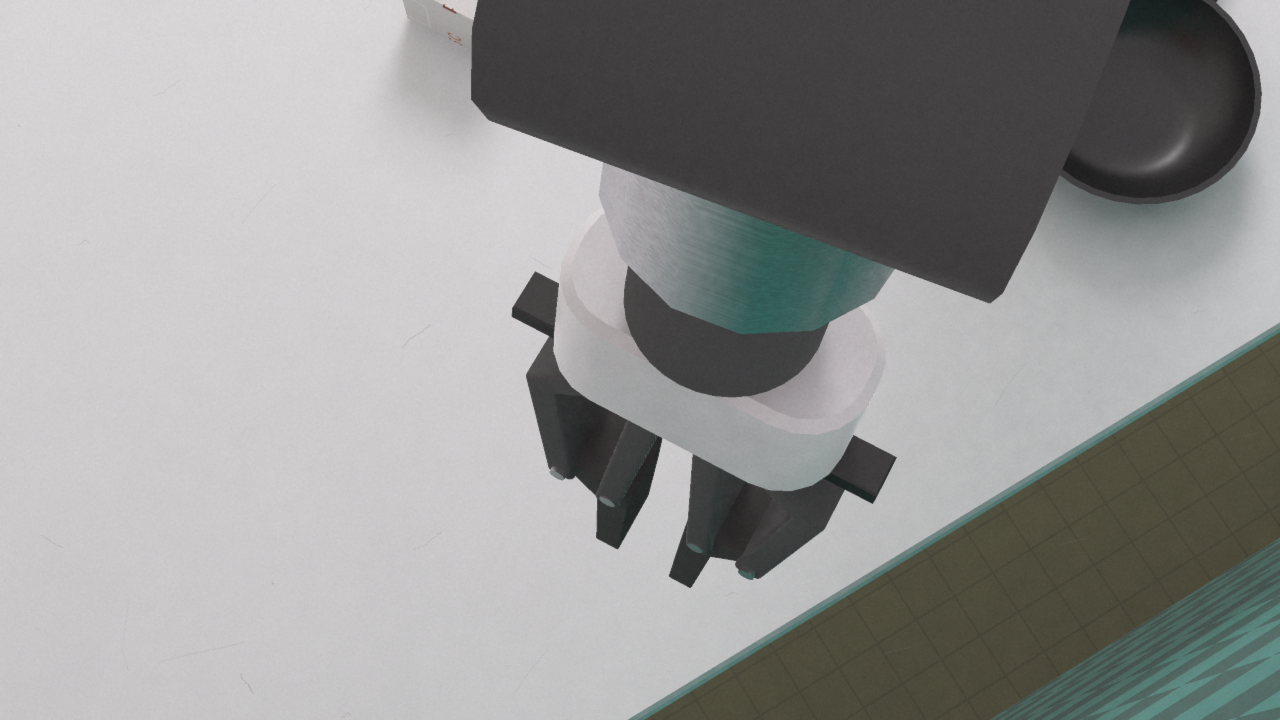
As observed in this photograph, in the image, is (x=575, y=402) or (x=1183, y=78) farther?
(x=1183, y=78)

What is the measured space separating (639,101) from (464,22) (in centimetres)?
60.7

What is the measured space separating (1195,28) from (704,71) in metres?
0.670

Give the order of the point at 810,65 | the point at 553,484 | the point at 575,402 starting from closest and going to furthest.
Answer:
the point at 810,65 → the point at 575,402 → the point at 553,484

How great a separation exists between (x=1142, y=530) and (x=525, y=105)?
1.341 meters

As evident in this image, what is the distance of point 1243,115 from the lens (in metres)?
0.864

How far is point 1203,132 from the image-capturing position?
877 mm

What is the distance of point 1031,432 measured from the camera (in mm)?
850

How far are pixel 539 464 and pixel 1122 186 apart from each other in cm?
29.0

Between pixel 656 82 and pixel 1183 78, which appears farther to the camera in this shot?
pixel 1183 78

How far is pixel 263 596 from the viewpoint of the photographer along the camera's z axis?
32.69 inches

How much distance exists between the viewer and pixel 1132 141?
881 mm

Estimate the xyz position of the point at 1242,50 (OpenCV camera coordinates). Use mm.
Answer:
(272, -140, 867)

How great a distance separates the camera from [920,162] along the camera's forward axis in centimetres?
26.6

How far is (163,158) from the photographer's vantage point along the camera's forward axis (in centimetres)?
88.2

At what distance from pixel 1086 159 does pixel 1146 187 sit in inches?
1.20

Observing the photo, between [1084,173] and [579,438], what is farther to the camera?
[1084,173]

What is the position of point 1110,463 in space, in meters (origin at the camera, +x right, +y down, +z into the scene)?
(0.382, 0.084, 1.562)

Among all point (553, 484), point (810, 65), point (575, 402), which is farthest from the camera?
point (553, 484)

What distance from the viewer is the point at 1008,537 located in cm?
154.6

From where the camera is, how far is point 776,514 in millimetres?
480

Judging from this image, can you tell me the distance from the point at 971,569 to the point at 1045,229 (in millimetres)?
708

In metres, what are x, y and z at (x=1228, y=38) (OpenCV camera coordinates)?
(0.267, -0.146, 0.872)
